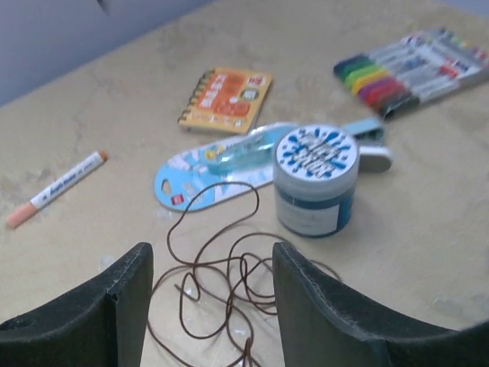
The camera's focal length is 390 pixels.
**State whether the marker pack at (403,75) appears left or right of the gripper.
[A] right [B] left**
A

**Along the gripper's axis, how far is the marker pack at (403,75) ahead of the jaws?
[A] 49.1 centimetres [B] 83.9 centimetres [C] 143.4 centimetres [D] 28.7 centimetres**
D

